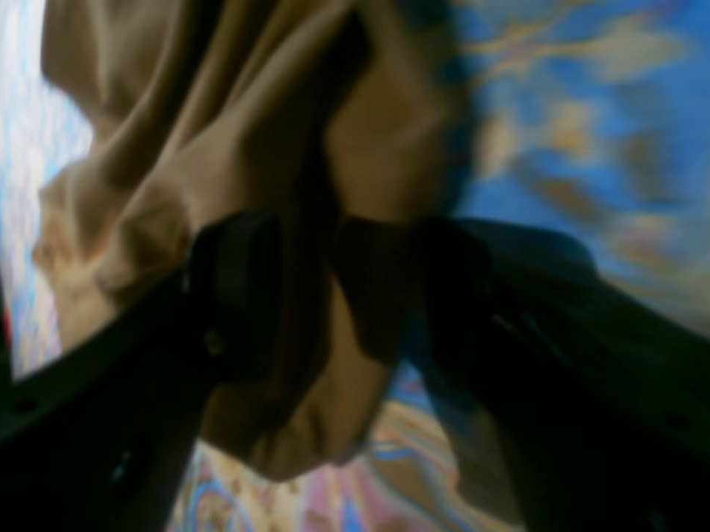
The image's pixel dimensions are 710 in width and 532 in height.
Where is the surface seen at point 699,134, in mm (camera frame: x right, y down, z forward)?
(59, -23, 71)

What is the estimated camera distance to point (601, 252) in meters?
0.082

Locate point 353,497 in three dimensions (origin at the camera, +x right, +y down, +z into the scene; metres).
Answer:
(-0.001, 0.078, 0.135)

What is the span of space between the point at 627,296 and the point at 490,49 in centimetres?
6.1

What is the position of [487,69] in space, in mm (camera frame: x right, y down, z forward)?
(30, -45, 93)

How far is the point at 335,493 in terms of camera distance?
0.452ft

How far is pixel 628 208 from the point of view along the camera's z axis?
0.259 feet

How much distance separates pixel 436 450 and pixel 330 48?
112 millimetres

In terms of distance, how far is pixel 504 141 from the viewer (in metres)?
0.093

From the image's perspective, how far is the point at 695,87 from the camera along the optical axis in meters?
0.070

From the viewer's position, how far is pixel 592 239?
8.4cm

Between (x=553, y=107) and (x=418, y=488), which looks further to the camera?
(x=418, y=488)

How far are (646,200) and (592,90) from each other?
0.024 meters

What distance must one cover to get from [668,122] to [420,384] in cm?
7.8

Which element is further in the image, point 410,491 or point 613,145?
point 410,491

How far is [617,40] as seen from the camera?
0.077 metres

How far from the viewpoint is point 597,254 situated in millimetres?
83

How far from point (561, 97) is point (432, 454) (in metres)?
0.096

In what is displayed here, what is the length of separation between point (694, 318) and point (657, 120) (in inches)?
1.41

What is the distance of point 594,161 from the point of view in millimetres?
82
